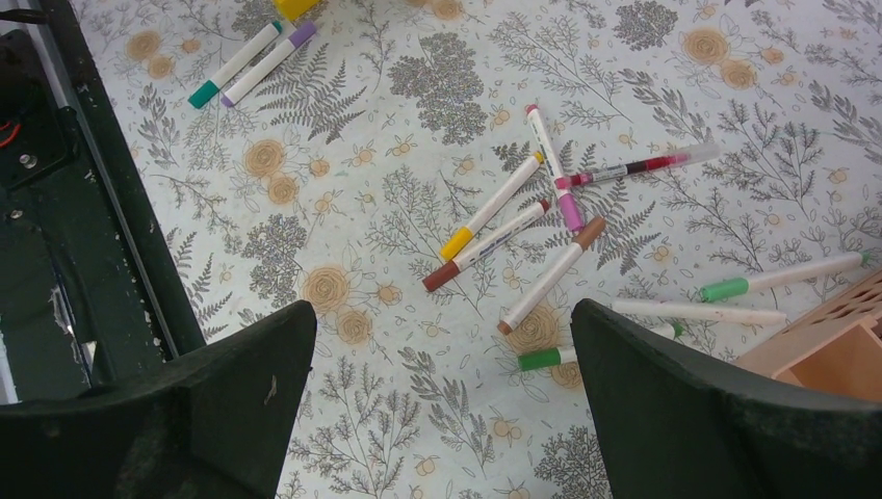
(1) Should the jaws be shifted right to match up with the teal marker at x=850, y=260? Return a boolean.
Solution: True
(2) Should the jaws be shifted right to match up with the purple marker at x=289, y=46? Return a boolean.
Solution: False
